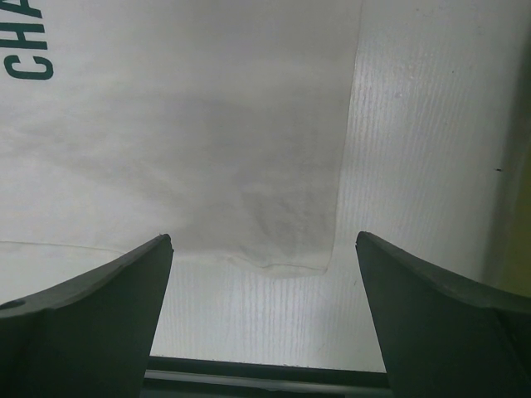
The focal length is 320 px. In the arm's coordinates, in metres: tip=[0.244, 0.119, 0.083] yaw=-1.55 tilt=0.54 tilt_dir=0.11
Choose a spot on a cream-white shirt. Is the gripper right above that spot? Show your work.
Cream-white shirt: at (182, 149)
Spot straight below the gripper: (270, 194)
Gap right in the image ≈ -0.055 m
Gap up in the image ≈ 0.030 m
Image right, in the arm's axes = (cos(yaw), sin(yaw)) = (cos(-1.55), sin(-1.55)) = (0.021, -1.000)
Image up, in the arm's axes = (-sin(yaw), cos(yaw)) = (1.000, 0.021)
Move = gap right * image right + gap up * image up = -0.055 * (0.021, -1.000) + 0.030 * (1.000, 0.021) = (0.029, 0.056) m
Goal = tip + move = (0.244, 0.119) + (0.029, 0.056) = (0.273, 0.175) m
Length of the move = sqrt(0.029^2 + 0.056^2) = 0.063 m
Lined up (within 0.02 m)? 0.063 >= 0.02, so no
